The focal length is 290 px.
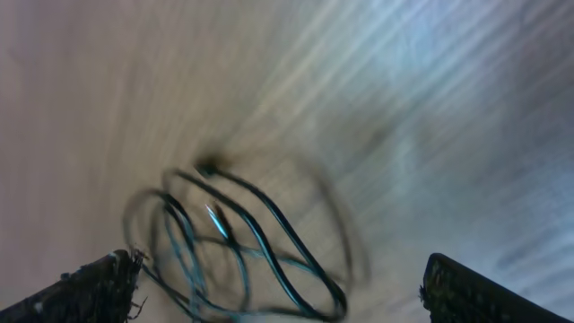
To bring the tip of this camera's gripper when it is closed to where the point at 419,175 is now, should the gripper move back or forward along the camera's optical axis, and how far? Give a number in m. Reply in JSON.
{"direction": "forward", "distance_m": 0.070}

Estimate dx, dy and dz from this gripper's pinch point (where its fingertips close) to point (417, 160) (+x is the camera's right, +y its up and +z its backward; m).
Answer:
(0.075, 0.035, -0.068)

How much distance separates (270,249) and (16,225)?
2.088ft

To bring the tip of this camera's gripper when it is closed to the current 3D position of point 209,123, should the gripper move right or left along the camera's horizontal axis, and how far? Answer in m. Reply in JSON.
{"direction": "left", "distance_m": 0.061}

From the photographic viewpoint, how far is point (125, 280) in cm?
8.3

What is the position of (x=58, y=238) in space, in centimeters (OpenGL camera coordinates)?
(-37.9, -13.1, -48.4)

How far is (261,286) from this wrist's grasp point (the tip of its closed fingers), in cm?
18.6

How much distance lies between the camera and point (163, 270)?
0.340 metres

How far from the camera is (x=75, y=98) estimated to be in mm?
330

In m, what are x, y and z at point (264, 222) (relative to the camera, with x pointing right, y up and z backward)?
(-0.017, -0.050, -0.236)

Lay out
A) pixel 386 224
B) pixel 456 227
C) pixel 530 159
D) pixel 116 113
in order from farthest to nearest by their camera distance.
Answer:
1. pixel 116 113
2. pixel 386 224
3. pixel 456 227
4. pixel 530 159

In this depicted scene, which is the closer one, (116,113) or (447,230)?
(447,230)

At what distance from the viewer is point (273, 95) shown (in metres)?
0.198

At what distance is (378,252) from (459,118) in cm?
9.8

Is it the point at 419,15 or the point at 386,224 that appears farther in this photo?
the point at 386,224

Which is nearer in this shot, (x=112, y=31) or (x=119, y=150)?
(x=112, y=31)

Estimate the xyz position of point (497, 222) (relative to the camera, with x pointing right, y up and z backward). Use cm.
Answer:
(11.2, -3.3, -15.2)

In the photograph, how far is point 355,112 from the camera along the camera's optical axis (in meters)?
0.173

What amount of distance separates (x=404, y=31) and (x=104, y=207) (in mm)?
388

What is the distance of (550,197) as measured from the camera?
0.452 feet

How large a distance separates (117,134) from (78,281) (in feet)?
0.897

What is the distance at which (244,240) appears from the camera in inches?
10.02

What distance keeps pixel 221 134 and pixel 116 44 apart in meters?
0.140

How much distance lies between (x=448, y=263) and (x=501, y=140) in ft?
0.301

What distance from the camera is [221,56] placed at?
211 millimetres

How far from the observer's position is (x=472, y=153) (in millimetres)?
149

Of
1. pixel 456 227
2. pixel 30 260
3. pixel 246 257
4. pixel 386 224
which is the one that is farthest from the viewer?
pixel 30 260
